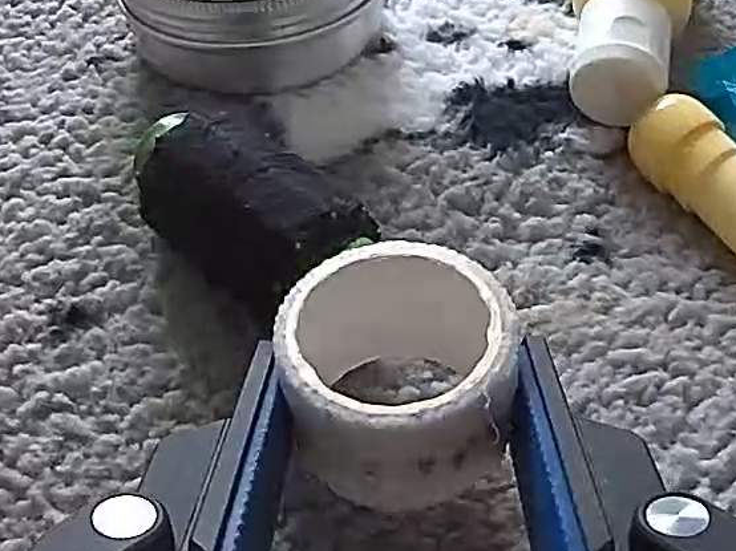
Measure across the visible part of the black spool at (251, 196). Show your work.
Real size ≈ 2.7 cm
Opposite edges: (191, 263), (290, 153)
Size in pixels = √((290 - 191)² + (263 - 153)²) = 148 px
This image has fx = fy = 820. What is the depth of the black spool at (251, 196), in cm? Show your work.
Distance from the camera = focal length × real size / size in pixels = 820 × 2.7 / 148 = 15.0 cm
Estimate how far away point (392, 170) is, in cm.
17.5
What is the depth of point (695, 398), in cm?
13.7
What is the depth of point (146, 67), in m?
0.196
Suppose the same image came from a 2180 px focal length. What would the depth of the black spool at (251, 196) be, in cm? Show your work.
Distance from the camera = focal length × real size / size in pixels = 2180 × 2.7 / 148 = 39.8 cm
